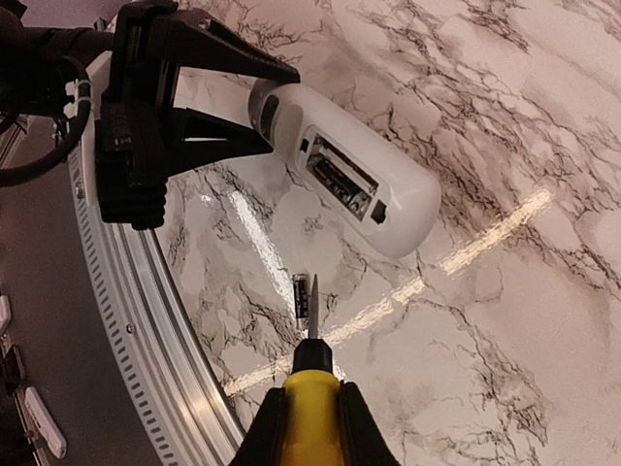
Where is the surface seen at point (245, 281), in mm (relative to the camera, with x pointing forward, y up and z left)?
(275, -42, 47)

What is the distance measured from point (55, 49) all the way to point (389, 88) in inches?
9.45

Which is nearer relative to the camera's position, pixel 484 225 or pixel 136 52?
pixel 136 52

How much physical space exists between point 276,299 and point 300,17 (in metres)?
0.28

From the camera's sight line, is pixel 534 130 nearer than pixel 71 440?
Yes

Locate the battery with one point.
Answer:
[302, 293]

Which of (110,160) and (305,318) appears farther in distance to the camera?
(305,318)

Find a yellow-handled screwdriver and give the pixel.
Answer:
(312, 403)

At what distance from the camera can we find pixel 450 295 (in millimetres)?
213

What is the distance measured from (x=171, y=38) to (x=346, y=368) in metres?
0.24

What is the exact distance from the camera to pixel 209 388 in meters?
0.27

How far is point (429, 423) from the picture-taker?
7.95 inches

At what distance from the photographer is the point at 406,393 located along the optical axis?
213 millimetres

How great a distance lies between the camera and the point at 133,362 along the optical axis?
1.026 ft

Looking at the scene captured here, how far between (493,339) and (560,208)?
105mm

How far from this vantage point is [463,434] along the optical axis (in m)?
0.19

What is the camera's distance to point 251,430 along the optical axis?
68 mm

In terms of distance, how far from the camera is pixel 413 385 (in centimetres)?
21.2

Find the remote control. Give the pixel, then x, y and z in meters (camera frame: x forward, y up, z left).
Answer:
[345,180], at (0.155, 0.024, -0.020)

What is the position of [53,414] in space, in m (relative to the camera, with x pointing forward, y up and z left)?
(0.375, -0.293, 0.398)
